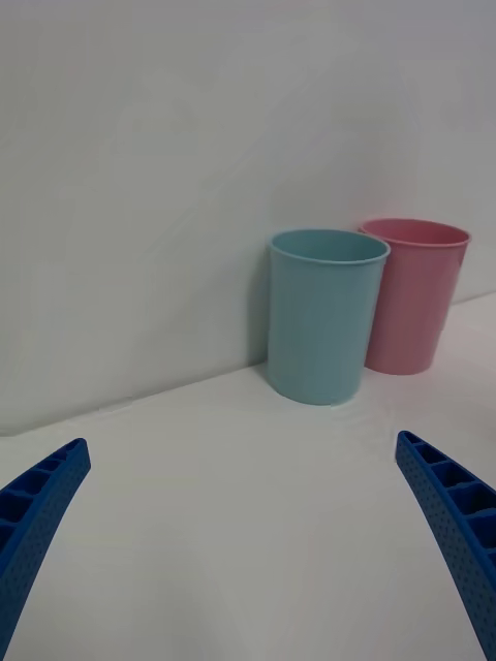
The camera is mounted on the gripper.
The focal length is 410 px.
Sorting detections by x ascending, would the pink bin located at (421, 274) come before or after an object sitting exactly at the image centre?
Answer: after
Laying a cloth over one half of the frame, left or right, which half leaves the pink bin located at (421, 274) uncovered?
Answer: left
